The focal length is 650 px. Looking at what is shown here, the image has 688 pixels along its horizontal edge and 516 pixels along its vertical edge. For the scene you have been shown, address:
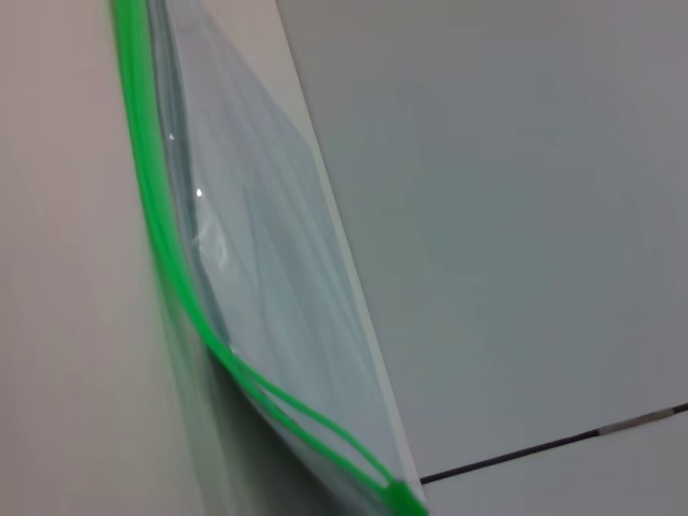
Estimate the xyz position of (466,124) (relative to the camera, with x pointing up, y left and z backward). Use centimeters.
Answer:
(9.4, -8.0, -45.4)

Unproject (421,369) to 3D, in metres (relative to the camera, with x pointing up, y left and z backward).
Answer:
(-0.076, -0.049, -0.452)

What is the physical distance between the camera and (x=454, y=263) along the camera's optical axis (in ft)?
1.483

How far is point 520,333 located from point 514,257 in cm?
5.2

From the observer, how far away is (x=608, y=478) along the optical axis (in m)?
0.418

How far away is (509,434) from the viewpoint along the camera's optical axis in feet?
1.426

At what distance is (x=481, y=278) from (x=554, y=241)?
0.177 ft

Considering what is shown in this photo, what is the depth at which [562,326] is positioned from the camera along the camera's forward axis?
431 mm

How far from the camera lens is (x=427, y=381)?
450 mm

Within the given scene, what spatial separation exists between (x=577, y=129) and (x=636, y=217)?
0.069 metres

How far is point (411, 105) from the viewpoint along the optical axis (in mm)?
465

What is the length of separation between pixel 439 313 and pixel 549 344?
7.5cm

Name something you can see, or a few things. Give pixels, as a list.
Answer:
- zipper (176,267)

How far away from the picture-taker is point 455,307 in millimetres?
450

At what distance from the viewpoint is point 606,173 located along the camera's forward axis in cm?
42.7
